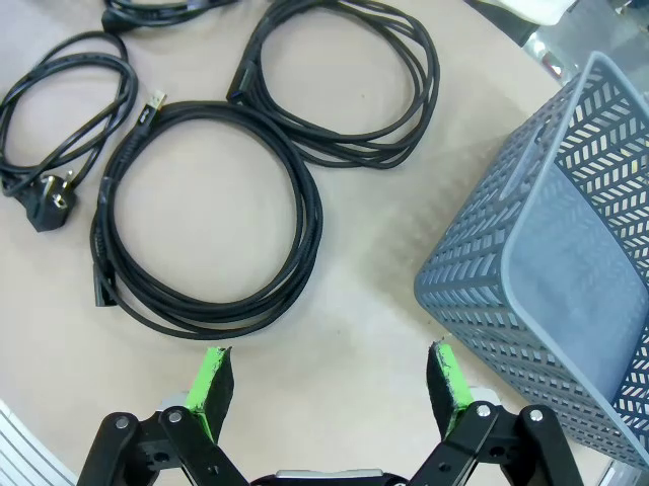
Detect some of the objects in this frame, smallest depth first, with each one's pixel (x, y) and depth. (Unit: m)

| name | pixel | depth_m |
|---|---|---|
| black power cord | [48, 200] | 0.206 |
| black power cord | [120, 280] | 0.235 |
| black power cord | [387, 148] | 0.264 |
| gray plastic basket | [543, 272] | 0.288 |

